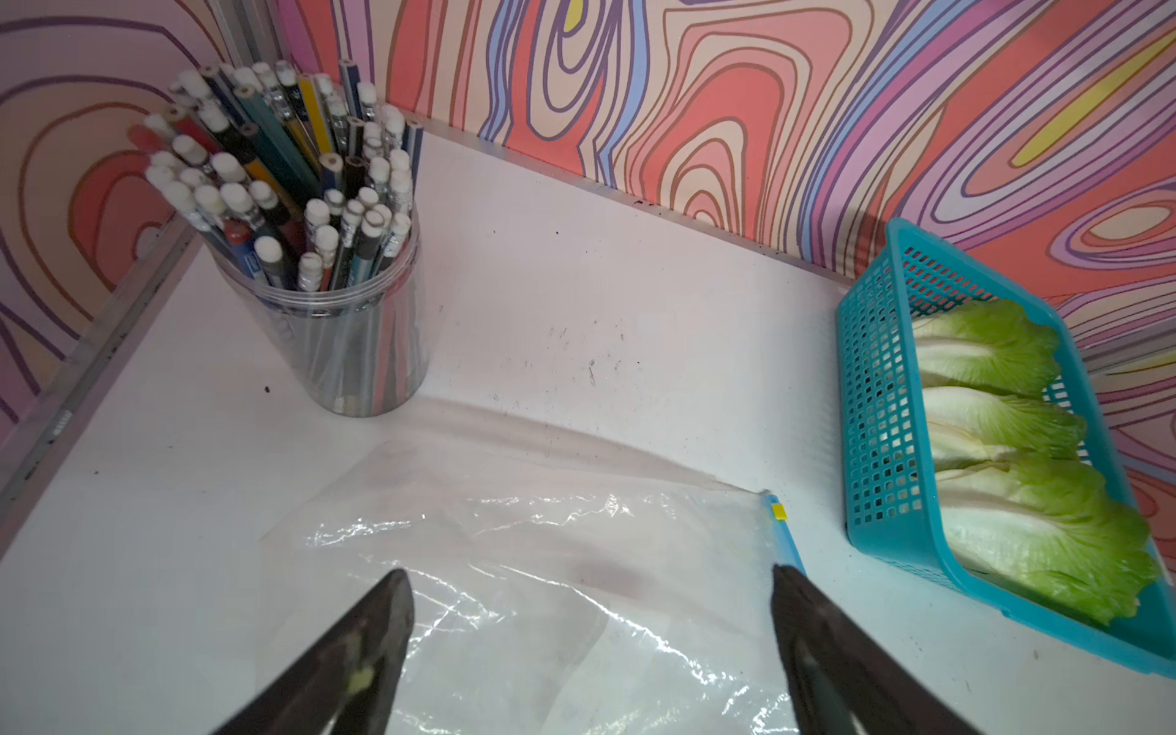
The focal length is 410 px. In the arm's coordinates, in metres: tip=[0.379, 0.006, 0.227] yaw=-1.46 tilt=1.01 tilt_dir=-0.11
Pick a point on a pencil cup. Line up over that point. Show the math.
Pencil cup: pixel (345, 335)
Where the gripper would land: (484, 602)
Offset right in the image ≈ -0.094 m
Offset up in the image ≈ 0.109 m
Image right, in the arm's axes = (cos(yaw), sin(yaw)) = (cos(-1.46), sin(-1.46)) = (0.111, -0.994)
Image up, in the arm's axes = (-sin(yaw), cos(yaw)) = (0.994, 0.111)
Move = offset right × image right + offset up × image up = -0.094 × (0.111, -0.994) + 0.109 × (0.994, 0.111) = (0.098, 0.106) m
Goal = tip + move = (0.379, 0.006) + (0.098, 0.106) = (0.477, 0.112) m
Distance to move = √(0.098² + 0.106²) = 0.144 m
Lined up before the move (within 0.02 m)? 0.144 ≥ 0.02, so no
